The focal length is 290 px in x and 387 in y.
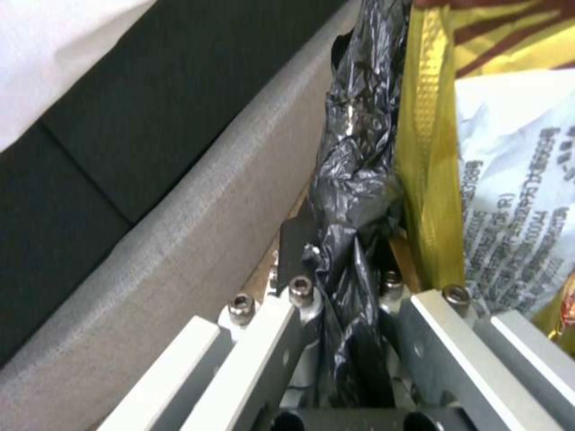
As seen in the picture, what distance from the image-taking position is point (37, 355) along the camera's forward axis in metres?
0.274

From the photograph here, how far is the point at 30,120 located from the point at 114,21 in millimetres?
76

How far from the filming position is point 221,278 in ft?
1.313

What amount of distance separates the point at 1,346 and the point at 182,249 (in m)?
0.167

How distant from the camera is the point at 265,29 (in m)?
0.331

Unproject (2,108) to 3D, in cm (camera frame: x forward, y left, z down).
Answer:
(17.6, 17.5, -5.1)

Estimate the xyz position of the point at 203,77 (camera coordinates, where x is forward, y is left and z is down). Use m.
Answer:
(0.299, 0.087, -0.111)

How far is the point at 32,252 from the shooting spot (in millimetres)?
244

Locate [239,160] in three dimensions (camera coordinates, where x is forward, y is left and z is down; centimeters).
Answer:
(34.4, 5.7, -5.2)

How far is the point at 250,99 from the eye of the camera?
1.190ft

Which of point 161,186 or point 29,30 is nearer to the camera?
point 29,30

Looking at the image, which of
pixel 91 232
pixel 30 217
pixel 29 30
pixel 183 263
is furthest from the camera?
pixel 183 263

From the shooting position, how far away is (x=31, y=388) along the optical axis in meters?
0.283

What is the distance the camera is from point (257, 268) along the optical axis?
0.465 metres

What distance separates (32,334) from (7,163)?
14.0cm

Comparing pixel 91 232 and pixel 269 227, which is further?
pixel 269 227

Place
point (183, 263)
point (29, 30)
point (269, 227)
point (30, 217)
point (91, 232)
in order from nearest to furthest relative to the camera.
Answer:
point (29, 30) < point (30, 217) < point (91, 232) < point (183, 263) < point (269, 227)

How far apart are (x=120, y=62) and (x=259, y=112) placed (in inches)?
6.53

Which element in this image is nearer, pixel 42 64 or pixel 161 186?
pixel 42 64

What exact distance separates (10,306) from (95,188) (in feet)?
0.339

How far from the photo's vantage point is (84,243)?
0.904 ft

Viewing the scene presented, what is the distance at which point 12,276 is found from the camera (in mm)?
241
